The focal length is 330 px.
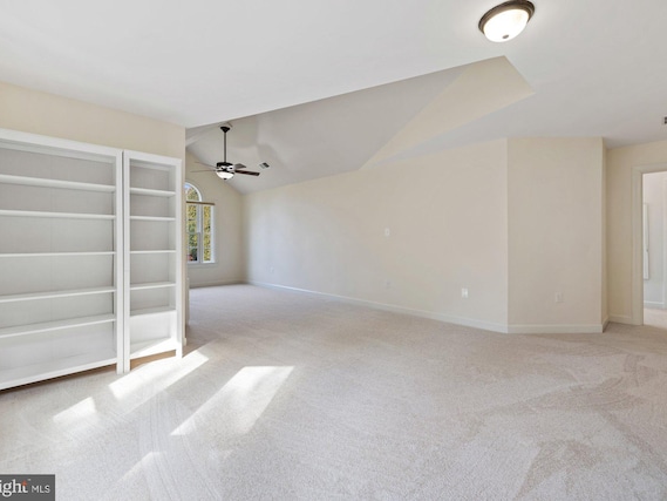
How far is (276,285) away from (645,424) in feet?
23.2

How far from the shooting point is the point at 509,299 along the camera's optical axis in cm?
406

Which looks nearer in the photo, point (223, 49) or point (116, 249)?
point (223, 49)

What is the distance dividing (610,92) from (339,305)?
4704mm

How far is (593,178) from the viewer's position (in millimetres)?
3941

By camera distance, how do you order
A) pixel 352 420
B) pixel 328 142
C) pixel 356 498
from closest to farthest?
pixel 356 498, pixel 352 420, pixel 328 142

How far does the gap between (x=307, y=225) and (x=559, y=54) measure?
17.9 feet

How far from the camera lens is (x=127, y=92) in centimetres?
284

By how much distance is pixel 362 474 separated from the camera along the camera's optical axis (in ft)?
5.41

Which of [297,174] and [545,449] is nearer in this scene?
[545,449]

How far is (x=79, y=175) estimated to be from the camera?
303 centimetres

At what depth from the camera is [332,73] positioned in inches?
100

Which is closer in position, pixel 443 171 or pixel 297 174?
pixel 443 171

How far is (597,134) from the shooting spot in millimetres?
3828

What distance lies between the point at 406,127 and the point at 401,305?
2.80 meters

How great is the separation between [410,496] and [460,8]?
253 cm

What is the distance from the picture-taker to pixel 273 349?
142 inches

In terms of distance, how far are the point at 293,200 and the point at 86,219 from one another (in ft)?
15.6

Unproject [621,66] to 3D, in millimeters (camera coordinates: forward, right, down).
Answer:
(2419, 2229, -1422)

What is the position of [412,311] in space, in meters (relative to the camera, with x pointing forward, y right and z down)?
(5.18, 1.26, 0.97)

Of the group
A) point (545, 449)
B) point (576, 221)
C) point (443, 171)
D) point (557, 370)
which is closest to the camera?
point (545, 449)

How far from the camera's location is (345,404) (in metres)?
2.38

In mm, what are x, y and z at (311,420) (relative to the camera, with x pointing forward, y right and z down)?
(2167, -141, 1117)
